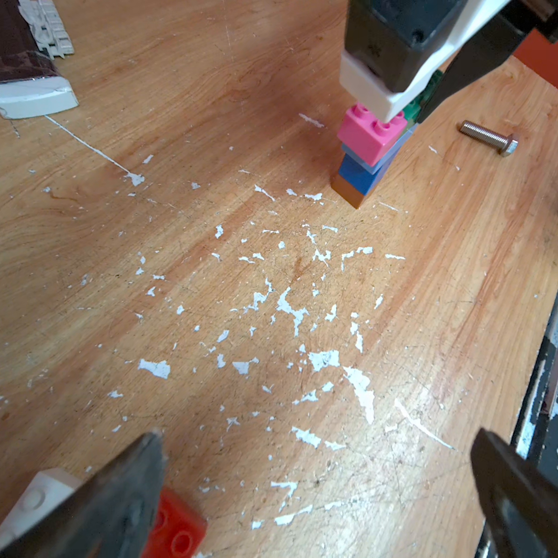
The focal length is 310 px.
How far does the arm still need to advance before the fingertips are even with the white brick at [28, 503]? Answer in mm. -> 22 mm.
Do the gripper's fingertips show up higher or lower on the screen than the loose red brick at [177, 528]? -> Higher.
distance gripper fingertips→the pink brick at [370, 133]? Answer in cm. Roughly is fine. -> 18 cm.
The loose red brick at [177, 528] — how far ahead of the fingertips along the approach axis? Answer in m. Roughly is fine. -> 0.02 m.
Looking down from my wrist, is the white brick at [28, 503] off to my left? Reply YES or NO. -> YES.
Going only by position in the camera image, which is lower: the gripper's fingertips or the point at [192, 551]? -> The point at [192, 551].
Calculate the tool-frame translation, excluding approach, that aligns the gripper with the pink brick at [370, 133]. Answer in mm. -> 38 mm right, 70 mm up.
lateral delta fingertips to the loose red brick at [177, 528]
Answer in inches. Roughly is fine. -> 3 in left.
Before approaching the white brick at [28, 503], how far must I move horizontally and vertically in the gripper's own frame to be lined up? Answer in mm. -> 133 mm left, 69 mm down.
